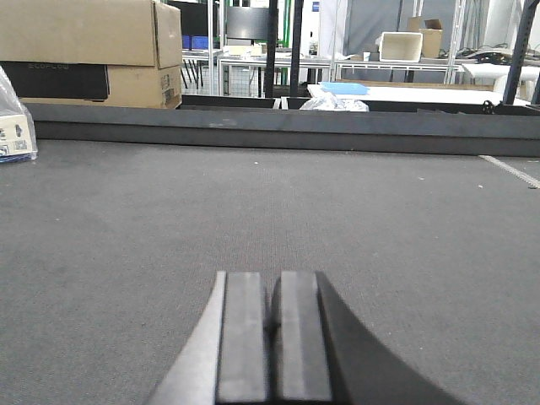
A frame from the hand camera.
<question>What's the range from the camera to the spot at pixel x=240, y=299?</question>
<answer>approx. 3.9 inches</answer>
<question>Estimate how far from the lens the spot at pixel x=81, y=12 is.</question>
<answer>approx. 32.8 inches</answer>
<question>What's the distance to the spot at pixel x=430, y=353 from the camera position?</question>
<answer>approx. 13.2 inches</answer>
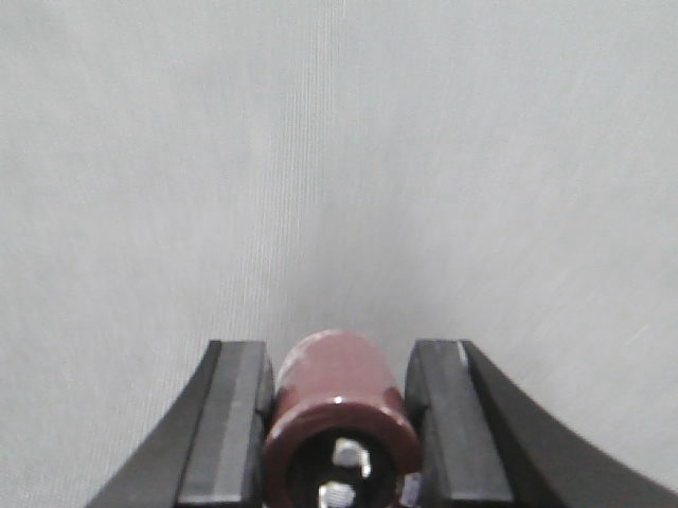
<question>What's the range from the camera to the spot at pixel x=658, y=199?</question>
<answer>approx. 12.5 inches</answer>
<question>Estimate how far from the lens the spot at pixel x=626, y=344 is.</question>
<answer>approx. 10.7 inches</answer>
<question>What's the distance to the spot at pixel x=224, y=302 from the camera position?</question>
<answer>approx. 11.3 inches</answer>
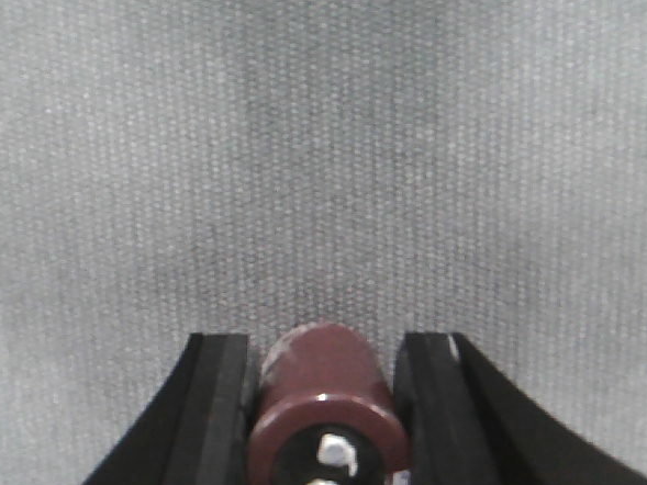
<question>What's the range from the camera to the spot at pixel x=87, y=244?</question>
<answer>approx. 5.6 inches</answer>
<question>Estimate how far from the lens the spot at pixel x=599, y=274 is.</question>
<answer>approx. 5.4 inches</answer>
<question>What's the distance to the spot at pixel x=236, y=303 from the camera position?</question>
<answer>approx. 5.6 inches</answer>
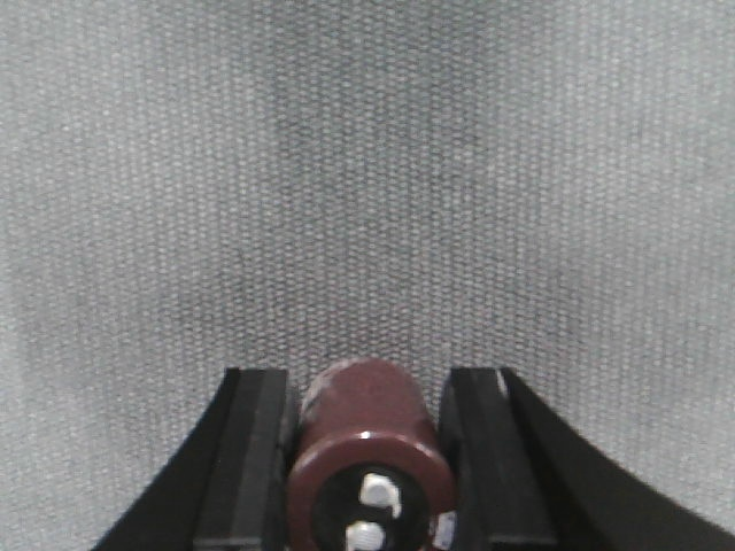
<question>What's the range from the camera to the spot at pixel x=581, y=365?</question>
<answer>approx. 5.6 inches</answer>
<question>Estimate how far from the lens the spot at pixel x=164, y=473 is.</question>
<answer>approx. 3.2 inches</answer>
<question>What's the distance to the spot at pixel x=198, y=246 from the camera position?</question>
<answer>approx. 5.5 inches</answer>
